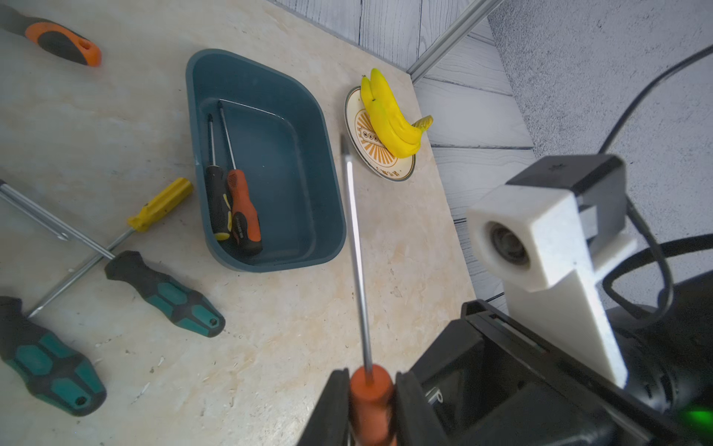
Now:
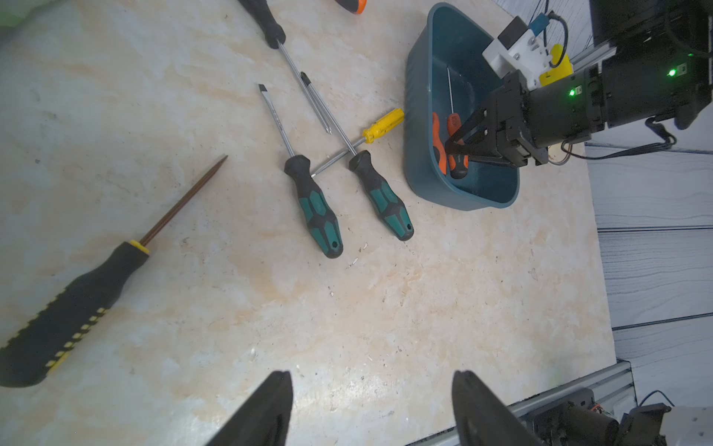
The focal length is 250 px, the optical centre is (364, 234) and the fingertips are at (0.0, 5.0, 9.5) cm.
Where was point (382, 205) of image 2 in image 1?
[166, 311]
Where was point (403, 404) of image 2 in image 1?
out of view
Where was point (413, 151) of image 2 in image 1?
[204, 229]
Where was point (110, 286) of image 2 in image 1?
out of view
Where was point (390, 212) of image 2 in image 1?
[180, 316]
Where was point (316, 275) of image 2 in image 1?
[73, 439]
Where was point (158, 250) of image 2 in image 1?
out of view
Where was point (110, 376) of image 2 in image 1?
out of view
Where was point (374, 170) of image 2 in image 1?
[147, 270]
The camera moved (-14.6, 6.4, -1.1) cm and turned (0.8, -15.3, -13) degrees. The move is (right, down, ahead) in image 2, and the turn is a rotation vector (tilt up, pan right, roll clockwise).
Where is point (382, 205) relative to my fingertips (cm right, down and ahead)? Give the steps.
Same point in image 1: (166, 311)
Lens distortion: small
Corrected for the turn = (166, 311) rotated by (-0.8, 15.3, 13) degrees = (247, 270)
Shift in x = 247 - 382 = -135 px
Pixels from centre = 247 - 364 = -117 px
Depth = (focal length * move right - pixels from centre * move ahead) / shift = (250 * (-14.6) - (-117) * (-1.1)) / (-135) = (-3650 - 128.7) / (-135) = -3778.7 / (-135) = 28.0 cm
Right of the camera ~ 2.1 cm
Down from the camera ~ -3.1 cm
Offset = (right, down, depth) - fingertips = (2.1, -3.1, 28.0) - (0.0, 5.0, 9.5) = (2.1, -8.1, 18.5) cm
Would the fingertips close on that exact spot? no
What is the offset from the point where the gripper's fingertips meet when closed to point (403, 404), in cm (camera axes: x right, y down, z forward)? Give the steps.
Same point in image 1: out of view, so can't triangulate
Estimated depth ~ 28.3 cm
Right of the camera ~ 4.4 cm
Down from the camera ~ 17.9 cm
Offset = (right, down, depth) - fingertips = (4.4, 17.9, 28.3) - (0.0, 5.0, 9.5) = (4.4, 12.9, 18.8) cm
Would the fingertips close on that exact spot? no
